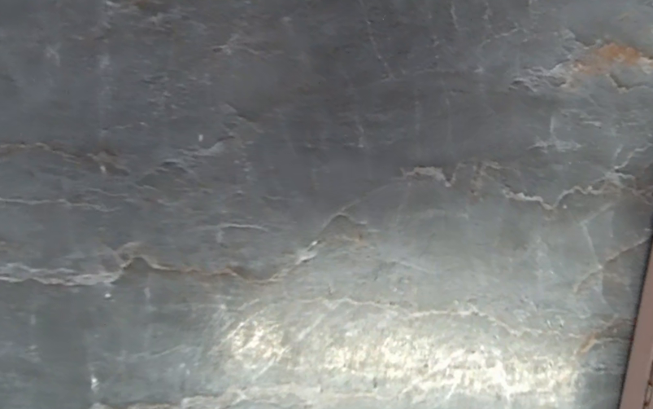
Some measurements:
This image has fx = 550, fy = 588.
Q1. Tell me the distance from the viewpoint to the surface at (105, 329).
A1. Around 173 millimeters.

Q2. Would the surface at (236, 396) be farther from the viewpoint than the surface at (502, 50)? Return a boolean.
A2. True

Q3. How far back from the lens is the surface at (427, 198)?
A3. Around 164 millimeters.

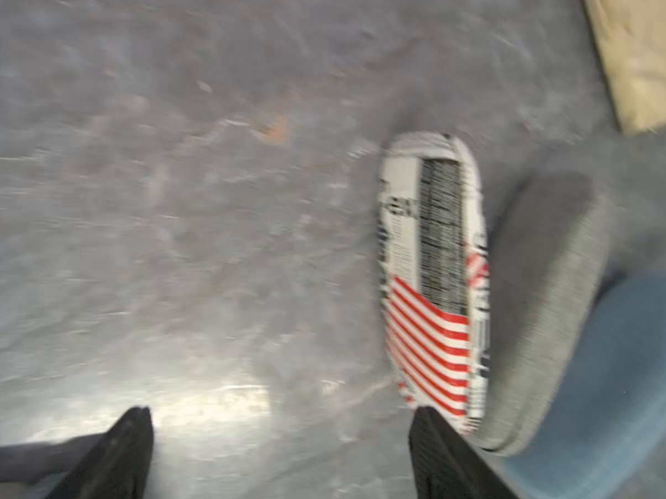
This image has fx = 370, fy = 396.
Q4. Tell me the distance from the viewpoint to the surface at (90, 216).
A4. Around 201 millimeters.

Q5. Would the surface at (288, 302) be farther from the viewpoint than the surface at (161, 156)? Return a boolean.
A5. True

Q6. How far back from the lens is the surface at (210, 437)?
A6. Around 242 millimeters.

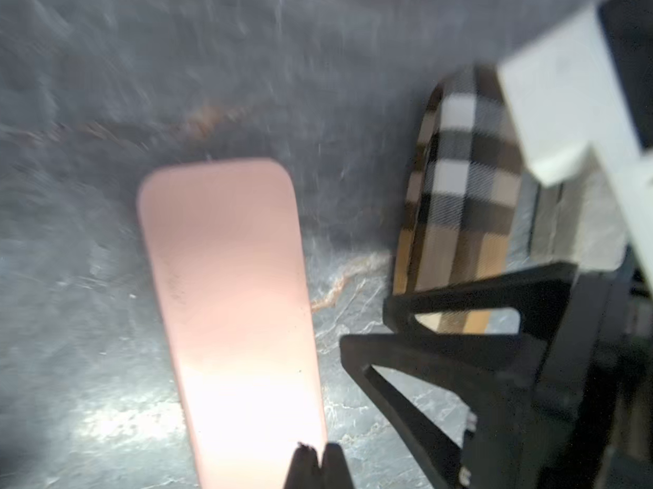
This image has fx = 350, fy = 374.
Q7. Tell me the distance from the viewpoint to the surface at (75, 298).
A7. Around 156 millimeters.

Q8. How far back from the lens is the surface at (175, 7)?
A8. Around 166 millimeters.

